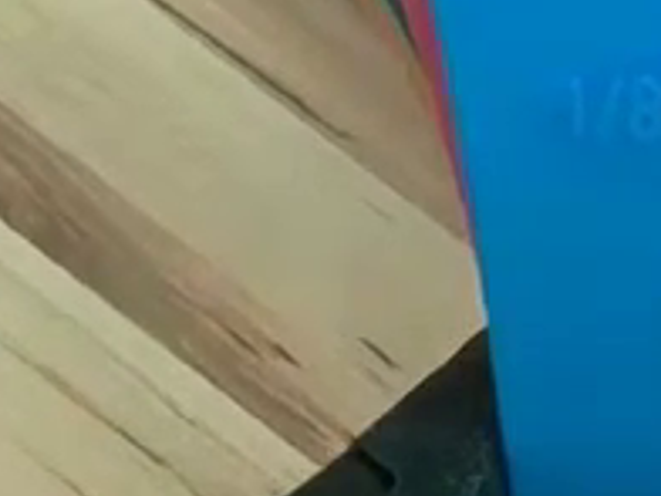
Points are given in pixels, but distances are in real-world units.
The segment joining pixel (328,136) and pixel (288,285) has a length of one inch.
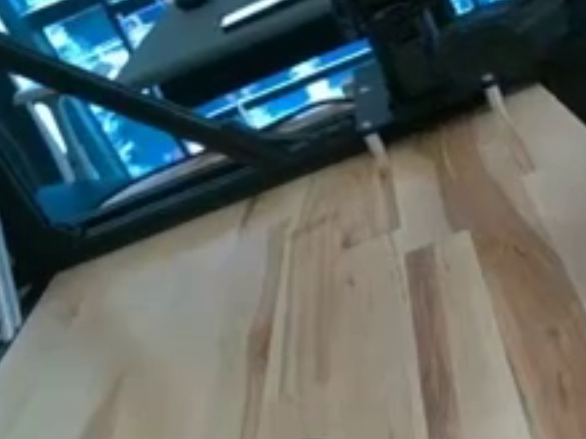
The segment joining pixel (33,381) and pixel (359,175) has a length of eleven inches.
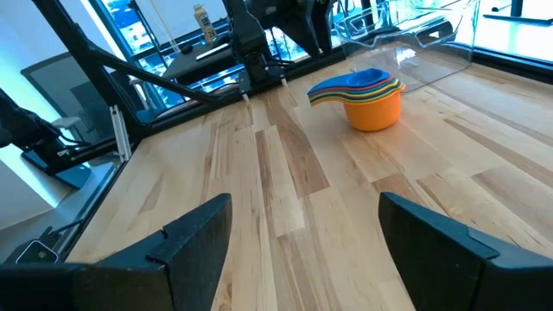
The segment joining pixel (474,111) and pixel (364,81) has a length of six inches.
